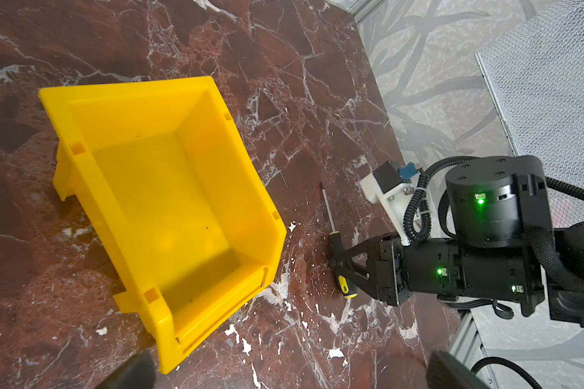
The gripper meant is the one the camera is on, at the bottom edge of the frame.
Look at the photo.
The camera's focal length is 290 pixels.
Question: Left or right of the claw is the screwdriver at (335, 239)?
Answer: Right

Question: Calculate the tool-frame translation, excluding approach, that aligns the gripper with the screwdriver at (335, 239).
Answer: Right: 6.6 cm, then down: 12.6 cm

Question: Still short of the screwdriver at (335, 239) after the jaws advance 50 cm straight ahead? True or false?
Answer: False

